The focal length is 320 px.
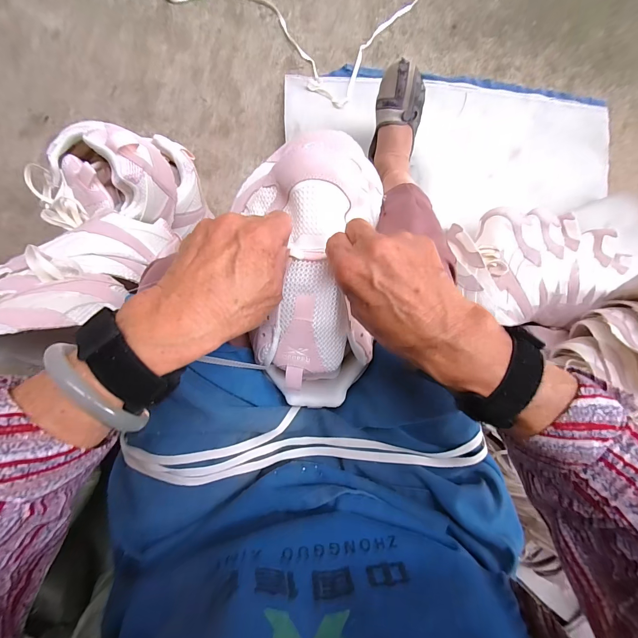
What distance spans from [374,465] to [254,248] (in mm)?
246

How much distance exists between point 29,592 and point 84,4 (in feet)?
3.25

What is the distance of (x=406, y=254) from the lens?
0.21m

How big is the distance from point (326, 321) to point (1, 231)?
0.76 m

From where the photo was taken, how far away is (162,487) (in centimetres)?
29.7

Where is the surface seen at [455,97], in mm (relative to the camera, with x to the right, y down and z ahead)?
(308, -501, 723)

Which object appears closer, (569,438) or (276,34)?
(569,438)

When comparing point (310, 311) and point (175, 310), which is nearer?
point (175, 310)

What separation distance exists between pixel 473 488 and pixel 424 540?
81 mm

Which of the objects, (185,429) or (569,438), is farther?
(185,429)

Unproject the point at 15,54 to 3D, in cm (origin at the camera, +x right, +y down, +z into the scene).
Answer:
(-60.9, -53.1, 64.2)

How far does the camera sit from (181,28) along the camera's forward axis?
68.5cm

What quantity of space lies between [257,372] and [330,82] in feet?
2.26

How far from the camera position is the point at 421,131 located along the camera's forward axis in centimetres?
69.4

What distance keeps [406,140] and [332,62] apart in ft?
0.97

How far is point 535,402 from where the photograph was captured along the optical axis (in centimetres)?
18.7

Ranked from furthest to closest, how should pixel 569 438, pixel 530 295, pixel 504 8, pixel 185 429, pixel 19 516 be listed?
pixel 504 8 > pixel 530 295 > pixel 185 429 > pixel 569 438 > pixel 19 516

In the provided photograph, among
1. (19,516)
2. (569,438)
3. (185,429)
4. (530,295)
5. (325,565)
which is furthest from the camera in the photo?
(530,295)

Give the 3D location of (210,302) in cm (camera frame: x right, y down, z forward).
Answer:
(-6.5, -1.0, 19.1)

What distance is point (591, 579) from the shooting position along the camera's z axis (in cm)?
22.9

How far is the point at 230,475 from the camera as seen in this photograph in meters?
0.31

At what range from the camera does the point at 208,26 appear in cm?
69.0

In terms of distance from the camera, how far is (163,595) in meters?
0.25
